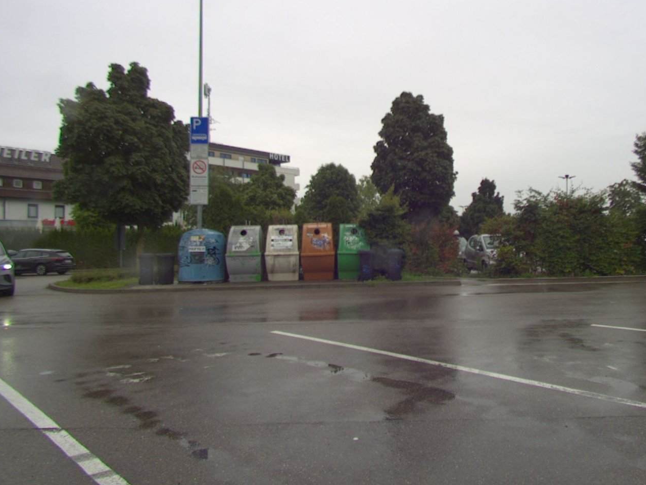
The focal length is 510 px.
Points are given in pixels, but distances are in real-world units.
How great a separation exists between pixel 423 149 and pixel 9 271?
44.4ft

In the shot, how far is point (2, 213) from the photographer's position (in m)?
57.2

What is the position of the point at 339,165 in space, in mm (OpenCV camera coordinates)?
(2123, -9041, 61918)

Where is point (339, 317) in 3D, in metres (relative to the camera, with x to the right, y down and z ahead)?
(0.52, 2.19, 15.37)

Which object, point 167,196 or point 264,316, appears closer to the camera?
point 264,316

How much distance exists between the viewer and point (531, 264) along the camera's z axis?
16253mm

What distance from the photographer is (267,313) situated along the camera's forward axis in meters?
15.4

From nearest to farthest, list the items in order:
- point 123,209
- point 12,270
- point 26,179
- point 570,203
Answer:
point 12,270 < point 570,203 < point 123,209 < point 26,179

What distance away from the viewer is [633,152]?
18024 mm

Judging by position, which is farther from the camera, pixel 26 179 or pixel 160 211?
pixel 26 179

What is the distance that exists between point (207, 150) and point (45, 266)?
1770cm

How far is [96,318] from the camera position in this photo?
1043 cm

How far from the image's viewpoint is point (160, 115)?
19.5 meters

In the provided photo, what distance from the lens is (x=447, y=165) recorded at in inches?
726

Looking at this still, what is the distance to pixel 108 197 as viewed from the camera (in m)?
18.2

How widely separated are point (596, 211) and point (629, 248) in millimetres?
1566

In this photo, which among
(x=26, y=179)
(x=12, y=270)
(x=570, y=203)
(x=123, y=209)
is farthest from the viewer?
(x=26, y=179)

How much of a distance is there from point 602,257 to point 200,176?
13.5m

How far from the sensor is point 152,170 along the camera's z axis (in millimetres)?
18023

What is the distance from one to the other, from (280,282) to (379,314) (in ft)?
10.4

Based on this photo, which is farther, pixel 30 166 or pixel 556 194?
pixel 30 166

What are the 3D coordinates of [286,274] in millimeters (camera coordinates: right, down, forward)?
(-1057, 952, 15727)

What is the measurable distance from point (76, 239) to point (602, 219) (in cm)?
3564
